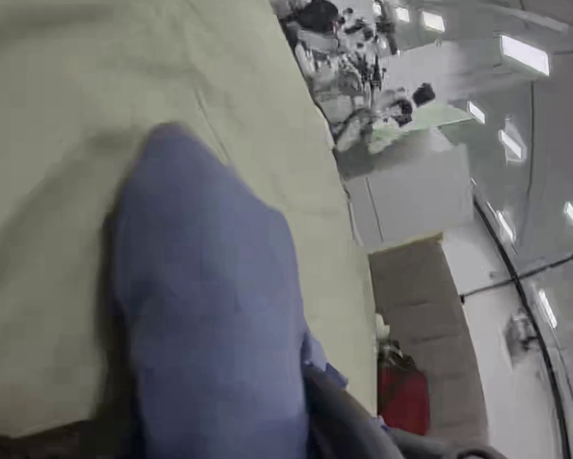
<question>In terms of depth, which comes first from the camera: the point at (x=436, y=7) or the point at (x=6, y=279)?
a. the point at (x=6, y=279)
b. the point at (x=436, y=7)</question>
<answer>a. the point at (x=6, y=279)</answer>
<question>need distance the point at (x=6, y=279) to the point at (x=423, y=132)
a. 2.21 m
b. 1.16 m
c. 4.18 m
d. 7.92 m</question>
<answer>c. 4.18 m</answer>
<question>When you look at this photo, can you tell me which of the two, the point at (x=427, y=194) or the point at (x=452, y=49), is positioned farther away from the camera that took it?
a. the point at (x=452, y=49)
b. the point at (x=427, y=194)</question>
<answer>a. the point at (x=452, y=49)</answer>
